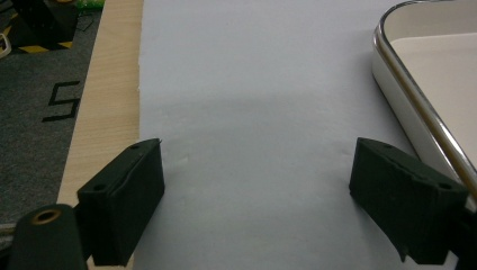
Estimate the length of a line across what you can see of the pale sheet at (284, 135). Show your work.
Actual size ≈ 12.7 cm
Opposite edges: (141, 135), (404, 135)
Size in pixels = 404 - 141 = 263 px
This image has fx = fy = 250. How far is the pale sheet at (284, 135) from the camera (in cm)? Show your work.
Distance from the camera = focal length · actual size / size in pixels = 250 · 12.7 / 263 = 12.1 cm
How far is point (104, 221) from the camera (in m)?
0.060
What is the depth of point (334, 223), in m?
0.095
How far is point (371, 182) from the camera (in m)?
0.078
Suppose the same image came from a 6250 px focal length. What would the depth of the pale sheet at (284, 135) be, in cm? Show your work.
Distance from the camera = focal length · actual size / size in pixels = 6250 · 12.7 / 263 = 301.8 cm
